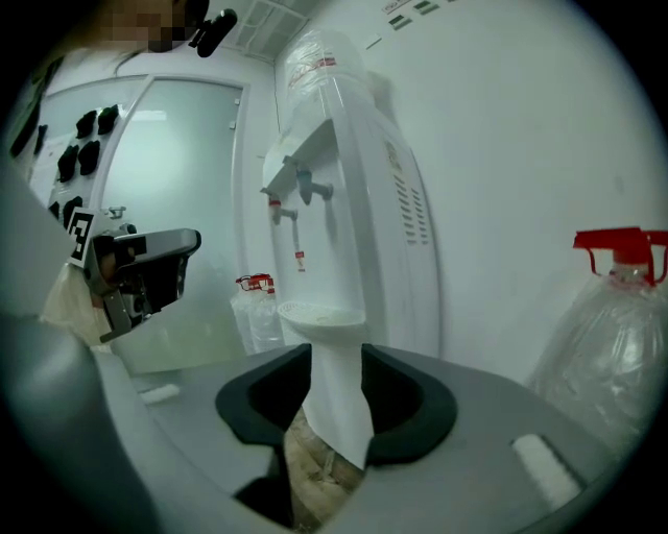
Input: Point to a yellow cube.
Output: I can't see the yellow cube here.
Input: Find the depth of the drip tray. Reply in plain English.
Output: The image puts the drip tray at a depth of 10.1 in.
